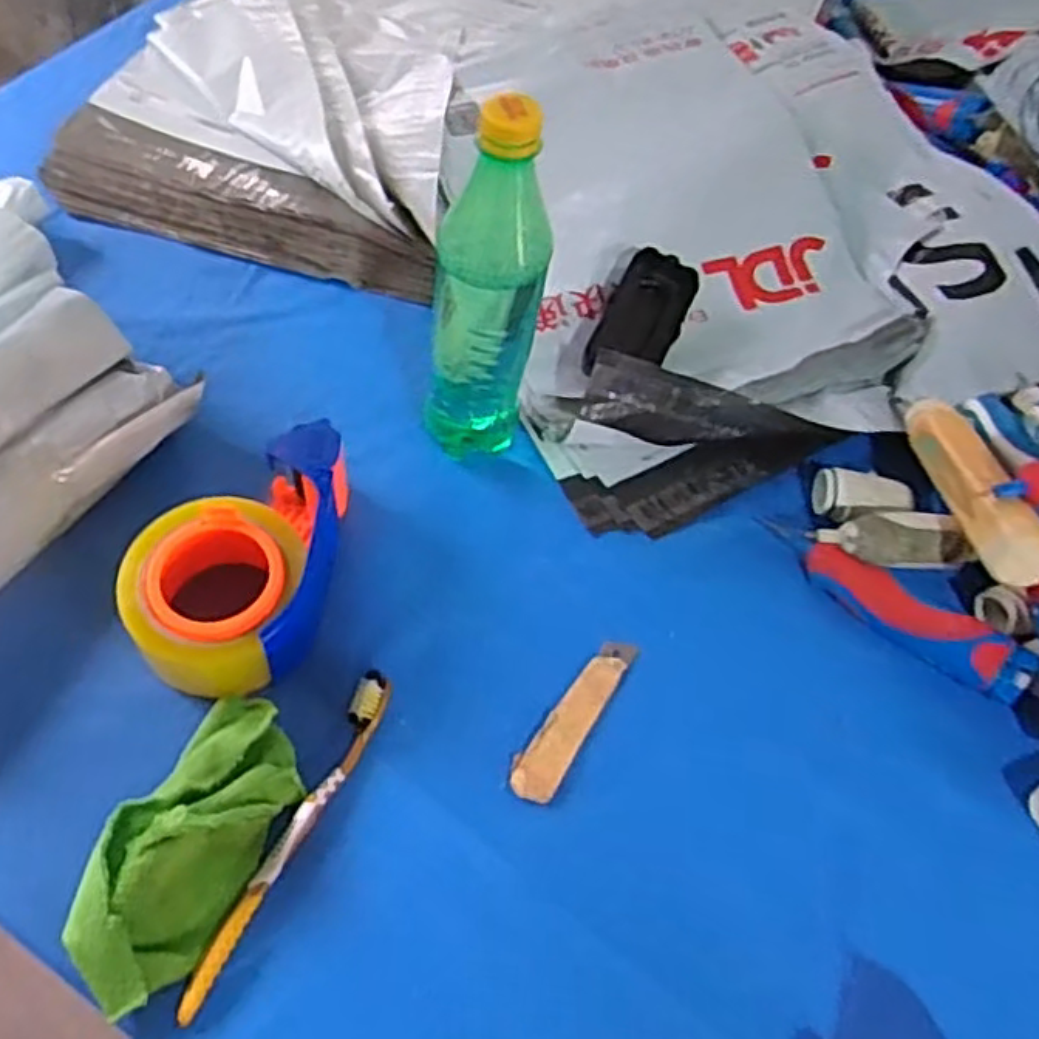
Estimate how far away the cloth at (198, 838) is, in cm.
44.8
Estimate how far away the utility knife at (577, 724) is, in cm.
50.8
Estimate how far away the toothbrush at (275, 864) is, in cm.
45.7
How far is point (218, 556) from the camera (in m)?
0.502
